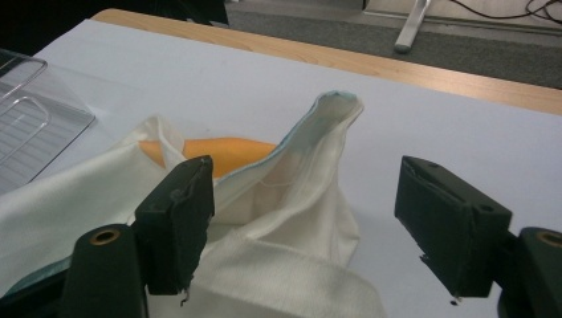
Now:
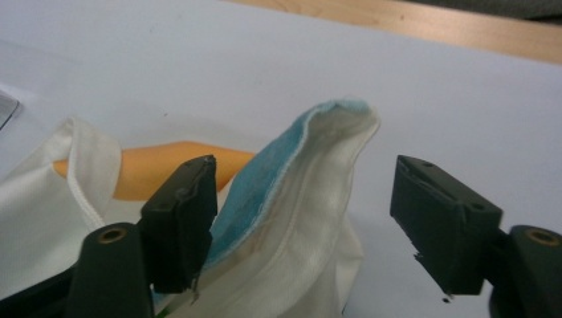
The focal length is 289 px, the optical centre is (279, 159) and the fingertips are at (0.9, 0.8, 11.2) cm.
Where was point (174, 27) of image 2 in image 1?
[219, 69]
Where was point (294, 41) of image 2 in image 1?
[311, 83]
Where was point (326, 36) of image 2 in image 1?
[337, 80]
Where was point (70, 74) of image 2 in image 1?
[136, 99]
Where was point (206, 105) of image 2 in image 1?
[241, 124]
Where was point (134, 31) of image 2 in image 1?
[188, 71]
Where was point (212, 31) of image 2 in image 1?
[248, 73]
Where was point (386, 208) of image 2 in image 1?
[391, 210]
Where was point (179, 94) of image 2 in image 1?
[220, 116]
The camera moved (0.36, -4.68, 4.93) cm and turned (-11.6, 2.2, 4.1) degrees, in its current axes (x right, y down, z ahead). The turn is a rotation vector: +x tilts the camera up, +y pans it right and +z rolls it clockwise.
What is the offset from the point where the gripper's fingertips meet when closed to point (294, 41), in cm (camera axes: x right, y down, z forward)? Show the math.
Match in image 1: (311, 83)
Lens distortion: small
With the camera's turn undone = (311, 83) rotated by (11.6, -2.2, -4.1) degrees = (294, 14)
Parallax in y = 14 - 41 = -27 px
Pixels from centre = 14 - 159 = -145 px
Depth = (focal length * move down - pixels from centre * move ahead) / parallax = (289 * (-4.68) - (-145) * 4.93) / (-27) = (-1352.52 - (-714.85)) / (-27) = -637.67 / (-27) = 23.6 cm
Right of the camera = (x - centre x) * depth / focal length = (294 - 279) * 23.6 / 289 = 1.2 cm
Down from the camera = (y - centre y) * depth / focal length = (41 - 159) * 23.6 / 289 = -9.6 cm
Offset = (right, down, depth) - fingertips = (1.2, -9.6, 23.6) - (0.9, 0.8, 11.2) = (0.3, -10.4, 12.4) cm
Would closing now pinch that exact spot? no
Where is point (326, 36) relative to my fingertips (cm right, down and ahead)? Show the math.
Match in image 1: (337, 80)
Lens distortion: small
With the camera's turn undone = (337, 80) rotated by (11.6, -2.2, -4.1) degrees = (321, 9)
Parallax in y = 9 - 36 = -27 px
Pixels from centre = 9 - 159 = -150 px
Depth = (focal length * move down - pixels from centre * move ahead) / parallax = (289 * (-4.68) - (-150) * 4.93) / (-27) = (-1352.52 - (-739.5)) / (-27) = -613.02 / (-27) = 22.7 cm
Right of the camera = (x - centre x) * depth / focal length = (326 - 279) * 22.7 / 289 = 3.7 cm
Down from the camera = (y - centre y) * depth / focal length = (36 - 159) * 22.7 / 289 = -9.7 cm
Offset = (right, down, depth) - fingertips = (3.7, -9.7, 22.7) - (0.9, 0.8, 11.2) = (2.8, -10.5, 11.5) cm
Would closing now pinch that exact spot? no
